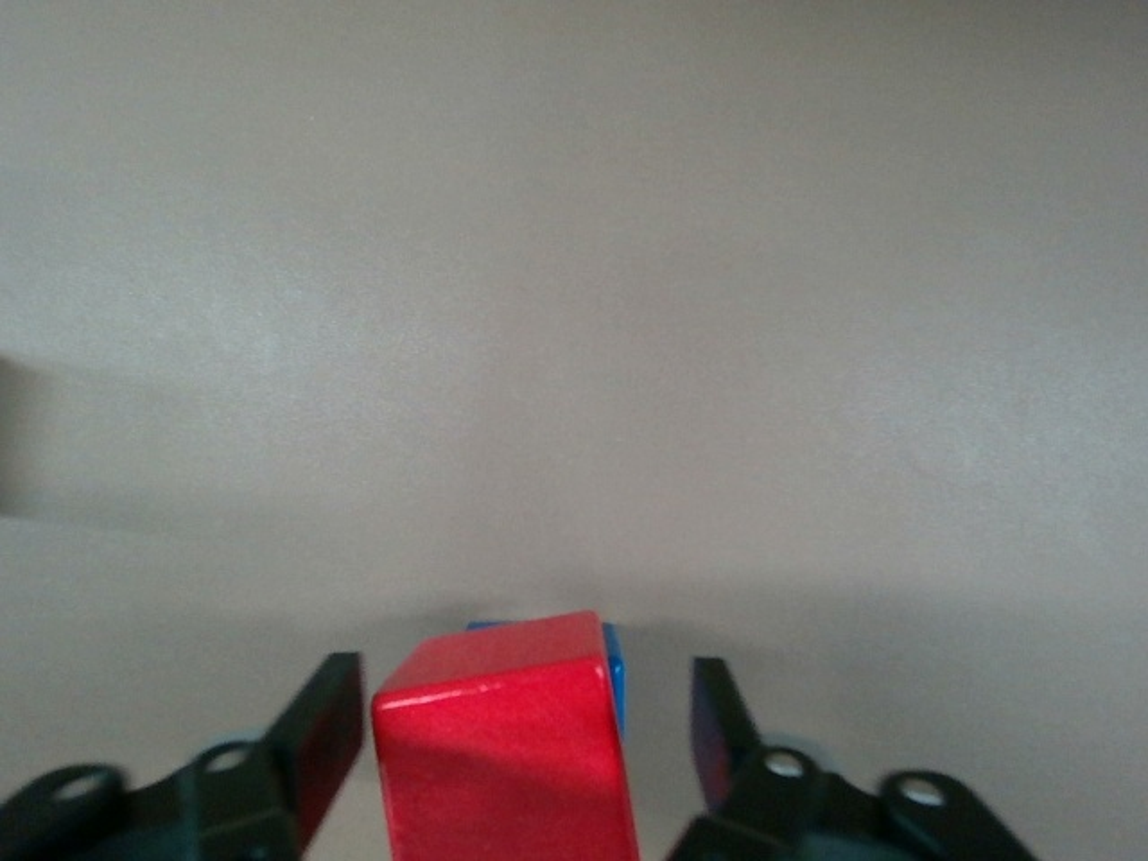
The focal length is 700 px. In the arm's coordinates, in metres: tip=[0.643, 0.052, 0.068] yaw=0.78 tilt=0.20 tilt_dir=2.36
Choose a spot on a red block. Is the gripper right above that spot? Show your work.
Red block: pixel (501, 745)
Spot straight below the gripper: (532, 686)
Offset right in the image ≈ -0.004 m
Offset up in the image ≈ -0.004 m
Image right, in the arm's axes = (cos(yaw), sin(yaw)) = (cos(0.78), sin(0.78)) = (0.711, 0.703)
Image up, in the arm's axes = (-sin(yaw), cos(yaw)) = (-0.703, 0.711)
Move = offset right × image right + offset up × image up = -0.004 × (0.711, 0.703) + (-0.004) × (-0.703, 0.711) = (0.000, -0.006) m
Goal = tip + move = (0.643, 0.052) + (0.000, -0.006) = (0.643, 0.046) m
Distance to move = √(0.000² + (-0.006)²) = 0.006 m
Lined up (within 0.02 m)? 0.006 < 0.02, so yes
